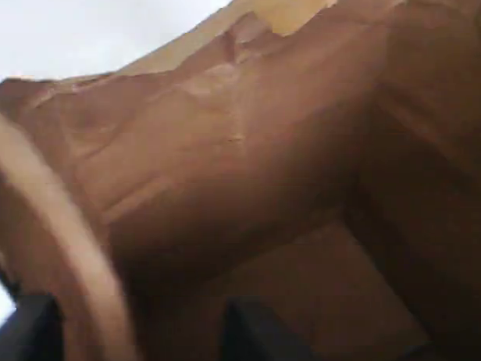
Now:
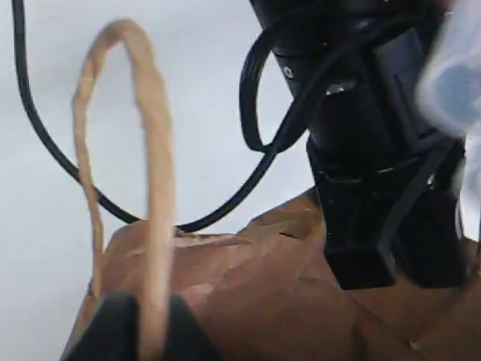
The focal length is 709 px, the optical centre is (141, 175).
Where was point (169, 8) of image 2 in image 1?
out of view
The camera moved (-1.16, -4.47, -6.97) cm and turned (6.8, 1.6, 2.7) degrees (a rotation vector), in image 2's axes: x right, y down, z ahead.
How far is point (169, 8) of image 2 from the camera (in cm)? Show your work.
Match in image 1: out of view, so can't triangulate
Estimated depth ≈ 74.3 cm
